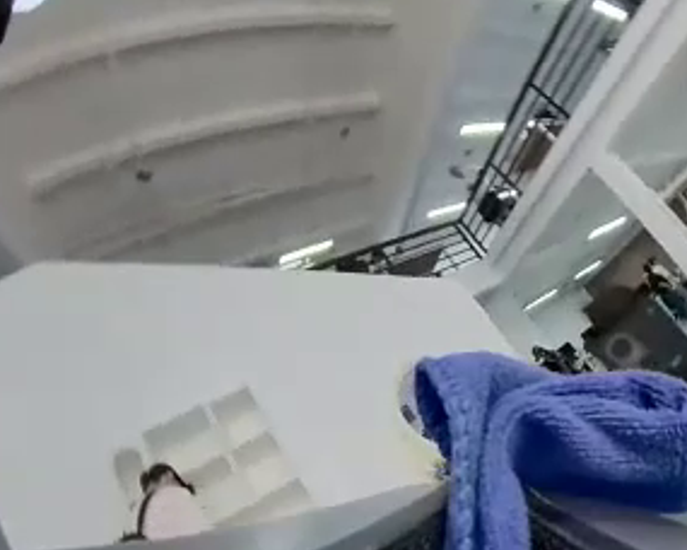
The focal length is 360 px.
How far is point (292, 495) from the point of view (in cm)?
179.0

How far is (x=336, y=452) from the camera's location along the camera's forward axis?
194.1 cm

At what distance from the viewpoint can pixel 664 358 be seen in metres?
1.136

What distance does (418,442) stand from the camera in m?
2.015

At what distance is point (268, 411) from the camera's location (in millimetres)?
2023
